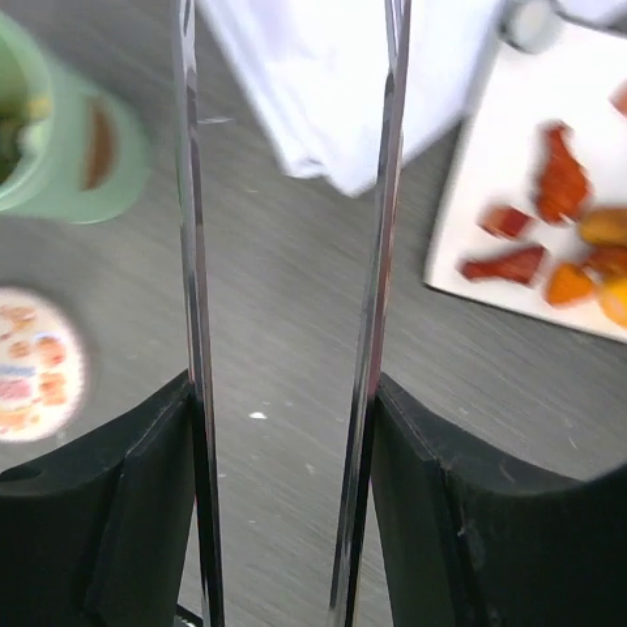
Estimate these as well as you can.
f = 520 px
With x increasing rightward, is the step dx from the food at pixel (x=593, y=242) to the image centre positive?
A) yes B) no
B)
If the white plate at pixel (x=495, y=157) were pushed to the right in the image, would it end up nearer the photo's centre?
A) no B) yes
A)
